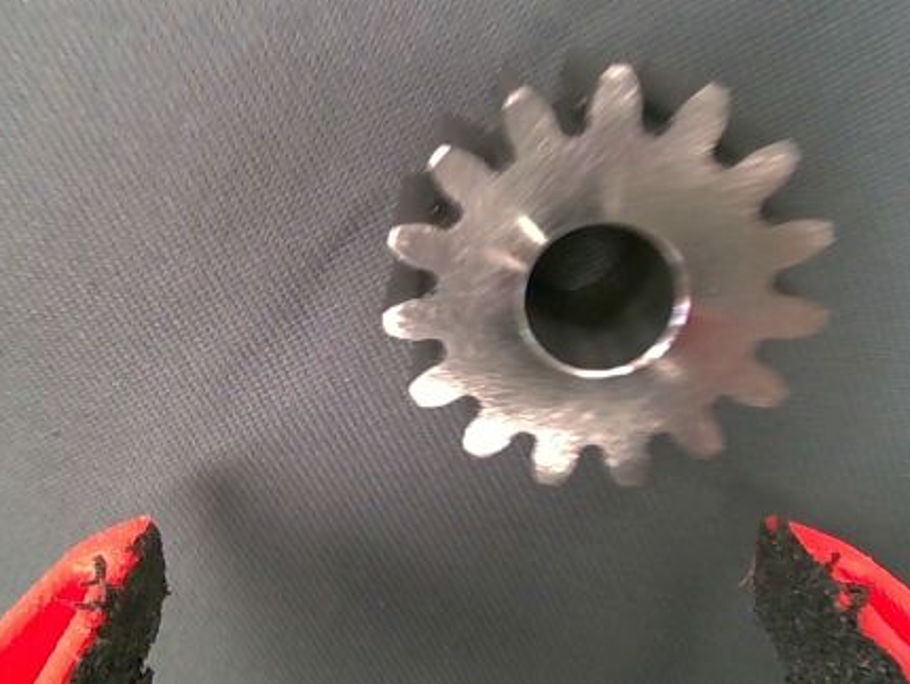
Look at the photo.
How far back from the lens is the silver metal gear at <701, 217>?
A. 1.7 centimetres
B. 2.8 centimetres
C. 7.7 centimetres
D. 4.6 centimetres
C
